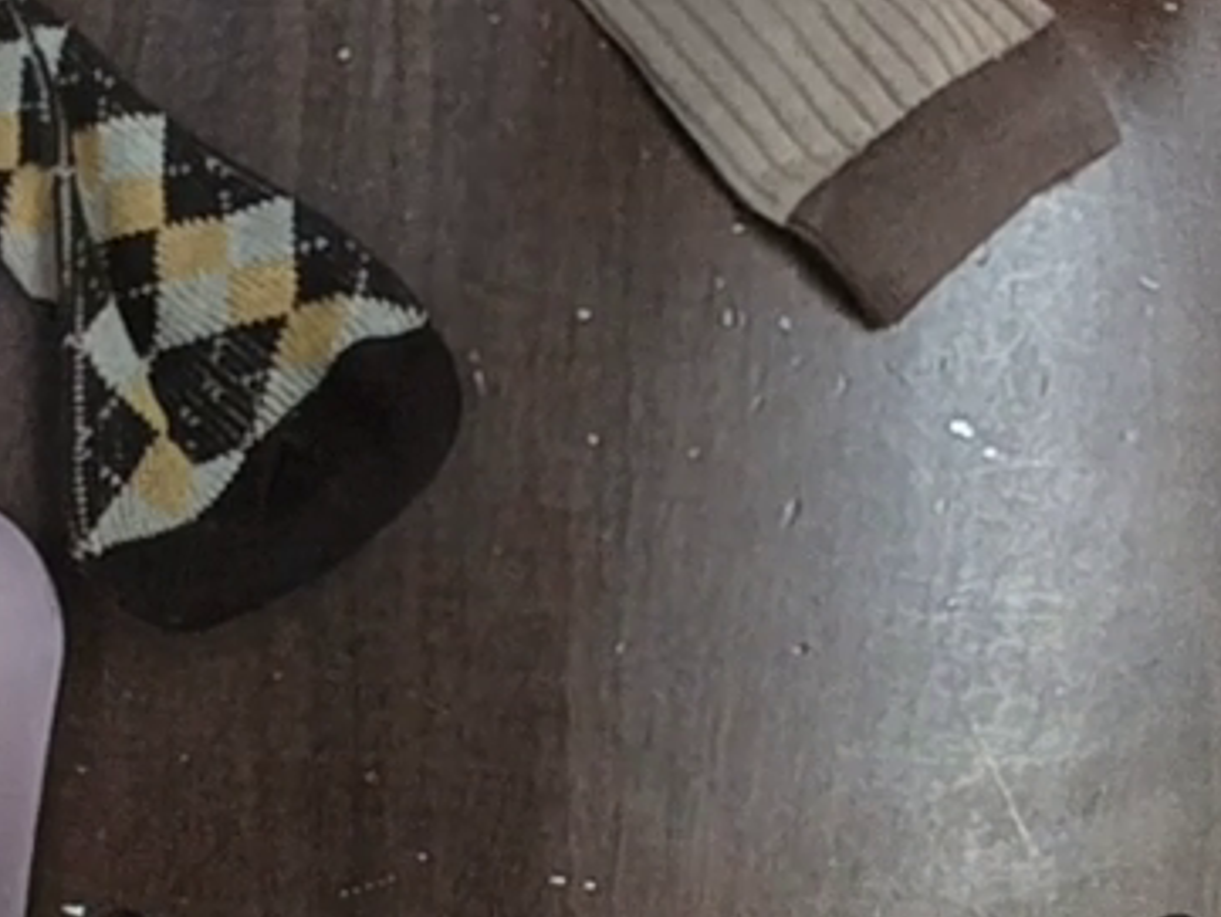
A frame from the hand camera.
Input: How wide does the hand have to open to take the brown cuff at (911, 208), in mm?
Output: I'd put it at 28 mm.
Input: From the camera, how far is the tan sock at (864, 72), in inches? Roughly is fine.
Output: Looks like 8 in.
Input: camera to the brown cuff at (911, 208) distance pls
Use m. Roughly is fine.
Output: Roughly 0.21 m from the viewpoint.
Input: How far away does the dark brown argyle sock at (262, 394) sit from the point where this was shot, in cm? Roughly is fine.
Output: About 19 cm.
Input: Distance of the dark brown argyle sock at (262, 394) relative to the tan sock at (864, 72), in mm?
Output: Around 129 mm, point to point.
